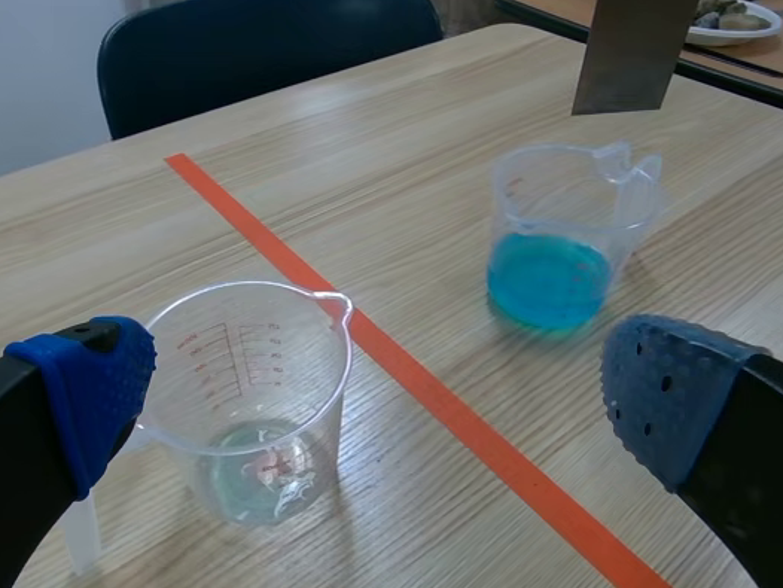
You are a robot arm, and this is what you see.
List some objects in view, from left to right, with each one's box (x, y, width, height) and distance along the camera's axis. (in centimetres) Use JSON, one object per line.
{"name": "clear plastic measuring cup", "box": [140, 281, 213, 243], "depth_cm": 30.5}
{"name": "clear plastic measuring cup", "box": [487, 141, 178, 188], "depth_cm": 39.1}
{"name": "white plate", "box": [686, 0, 96, 46], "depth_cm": 67.9}

